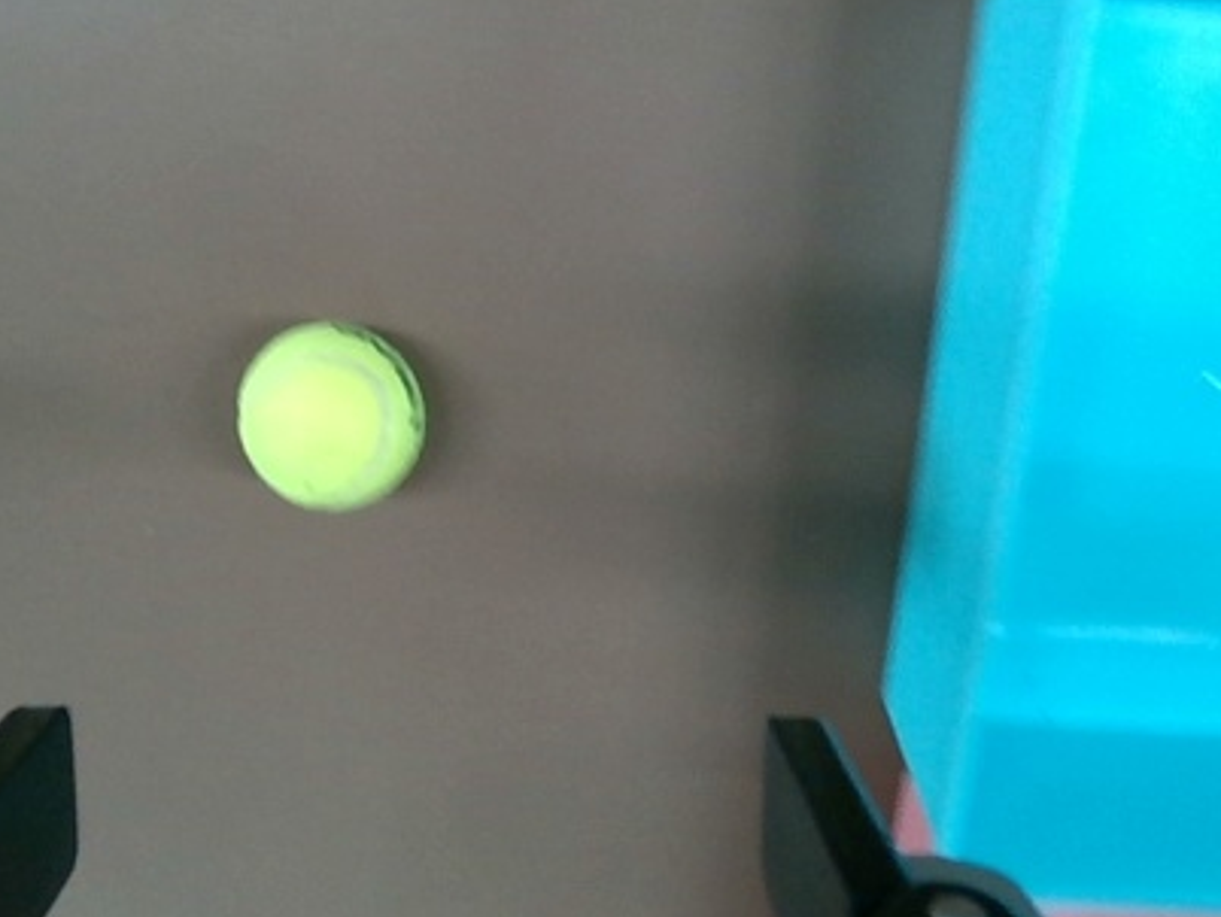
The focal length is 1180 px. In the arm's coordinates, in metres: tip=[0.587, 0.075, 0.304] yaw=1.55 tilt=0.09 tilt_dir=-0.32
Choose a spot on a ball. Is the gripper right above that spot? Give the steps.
Ball: at (326, 417)
Going straight down, the gripper lands at: (491, 310)
Gap right in the image ≈ -0.056 m
Gap up in the image ≈ -0.027 m
Image right, in the arm's axes = (cos(yaw), sin(yaw)) = (cos(1.55), sin(1.55)) = (0.021, 1.000)
Image up, in the arm's axes = (-sin(yaw), cos(yaw)) = (-1.000, 0.021)
Move = gap right * image right + gap up * image up = -0.056 * (0.021, 1.000) + (-0.027) * (-1.000, 0.021) = (0.026, -0.057) m
New position = tip + move = (0.587, 0.075) + (0.026, -0.057) = (0.613, 0.018) m
Distance to move = sqrt(0.026^2 + (-0.057)^2) = 0.063 m
Lined up (within 0.02 m)? 0.063 >= 0.02, so no
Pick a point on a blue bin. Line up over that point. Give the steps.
Blue bin: at (1201, 368)
Going straight down, the gripper lands at: (491, 310)
Gap right in the image ≈ 0.285 m
Gap up in the image ≈ -0.025 m
Image right, in the arm's axes = (cos(yaw), sin(yaw)) = (cos(1.55), sin(1.55)) = (0.021, 1.000)
Image up, in the arm's axes = (-sin(yaw), cos(yaw)) = (-1.000, 0.021)
Move = gap right * image right + gap up * image up = 0.285 * (0.021, 1.000) + (-0.025) * (-1.000, 0.021) = (0.031, 0.284) m
New position = tip + move = (0.587, 0.075) + (0.031, 0.284) = (0.618, 0.359) m
Distance to move = sqrt(0.031^2 + 0.284^2) = 0.286 m
Lined up to begin with (within 0.02 m)? 0.286 >= 0.02, so no
